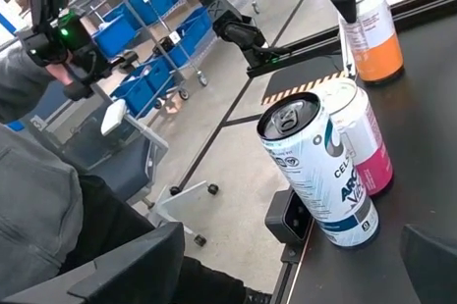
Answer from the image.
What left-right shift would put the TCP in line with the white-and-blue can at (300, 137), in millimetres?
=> That's 16 millimetres right.
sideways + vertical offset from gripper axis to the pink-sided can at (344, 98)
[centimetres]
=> The gripper should go 6.1 centimetres right and 2.3 centimetres up.
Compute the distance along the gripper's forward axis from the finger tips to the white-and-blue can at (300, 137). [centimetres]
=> 13.1 centimetres from the fingertips.
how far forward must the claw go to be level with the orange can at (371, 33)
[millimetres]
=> Roughly 379 millimetres ahead of the tips.
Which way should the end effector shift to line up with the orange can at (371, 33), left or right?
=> Right!
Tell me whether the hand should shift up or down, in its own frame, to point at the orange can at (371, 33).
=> In the tool frame, the vertical direction toward the orange can at (371, 33) is up.
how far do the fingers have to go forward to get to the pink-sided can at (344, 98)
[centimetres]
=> 19.6 centimetres forward.
